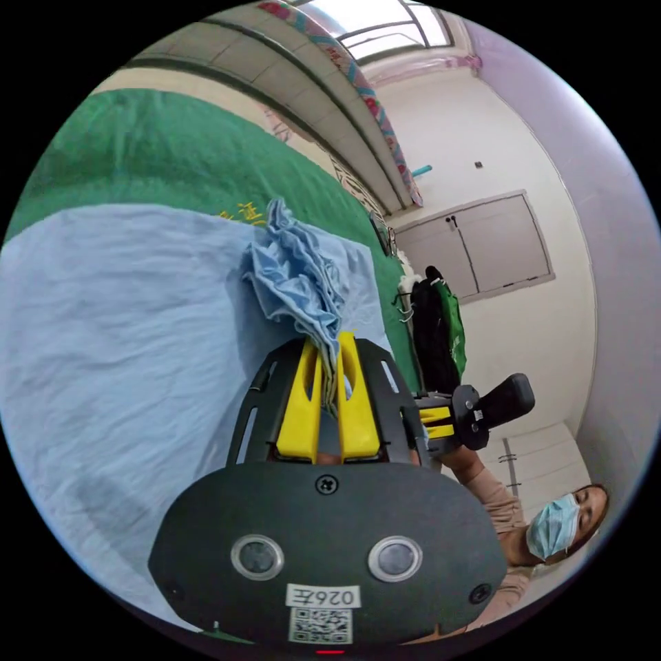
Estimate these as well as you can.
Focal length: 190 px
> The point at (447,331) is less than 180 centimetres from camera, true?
Yep
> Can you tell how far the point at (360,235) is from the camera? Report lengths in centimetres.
57.2 centimetres
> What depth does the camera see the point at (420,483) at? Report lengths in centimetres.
4.5 centimetres
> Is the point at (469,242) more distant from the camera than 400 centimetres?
Nope
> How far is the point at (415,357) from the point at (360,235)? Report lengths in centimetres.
57.9 centimetres
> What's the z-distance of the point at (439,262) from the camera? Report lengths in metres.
2.332 metres
